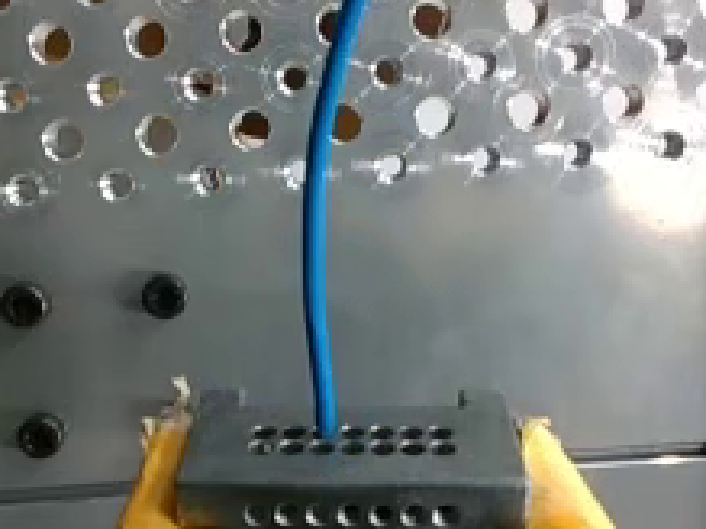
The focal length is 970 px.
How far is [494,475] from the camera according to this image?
0.362 ft

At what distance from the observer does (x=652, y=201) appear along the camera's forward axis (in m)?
0.216

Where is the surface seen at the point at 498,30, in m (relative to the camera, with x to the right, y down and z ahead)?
(0.031, -0.049, 0.209)

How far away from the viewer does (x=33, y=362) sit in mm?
215

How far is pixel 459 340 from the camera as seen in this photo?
0.218 meters

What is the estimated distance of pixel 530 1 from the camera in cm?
20.9

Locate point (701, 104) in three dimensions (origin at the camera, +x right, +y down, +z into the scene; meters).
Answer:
(0.075, -0.034, 0.213)

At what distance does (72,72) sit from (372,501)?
0.439ft

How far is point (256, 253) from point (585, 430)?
8.6 centimetres

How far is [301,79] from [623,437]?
0.109 metres

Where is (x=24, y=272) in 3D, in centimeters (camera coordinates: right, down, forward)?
(-7.2, 0.2, 21.3)

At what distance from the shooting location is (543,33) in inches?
8.26

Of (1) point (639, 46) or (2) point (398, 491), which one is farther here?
(1) point (639, 46)

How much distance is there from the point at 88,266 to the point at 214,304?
0.029m

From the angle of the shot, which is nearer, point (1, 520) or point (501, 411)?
point (501, 411)

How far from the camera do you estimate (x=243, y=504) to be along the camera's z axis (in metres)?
0.110

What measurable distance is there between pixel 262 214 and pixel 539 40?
70mm

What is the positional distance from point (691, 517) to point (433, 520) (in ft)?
0.456

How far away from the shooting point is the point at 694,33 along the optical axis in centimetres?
21.1

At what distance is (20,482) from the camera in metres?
0.219

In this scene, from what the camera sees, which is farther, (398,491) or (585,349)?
(585,349)
